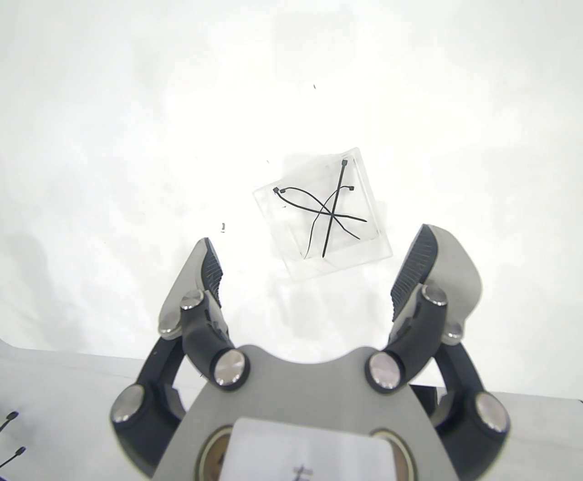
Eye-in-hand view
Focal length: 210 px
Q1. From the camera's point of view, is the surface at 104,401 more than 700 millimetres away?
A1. Yes.

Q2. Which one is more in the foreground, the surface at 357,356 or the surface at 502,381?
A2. The surface at 357,356.

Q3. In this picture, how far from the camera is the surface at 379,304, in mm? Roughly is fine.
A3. 235 millimetres.

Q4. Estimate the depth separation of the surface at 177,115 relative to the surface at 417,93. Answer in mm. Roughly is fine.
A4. 35 millimetres.

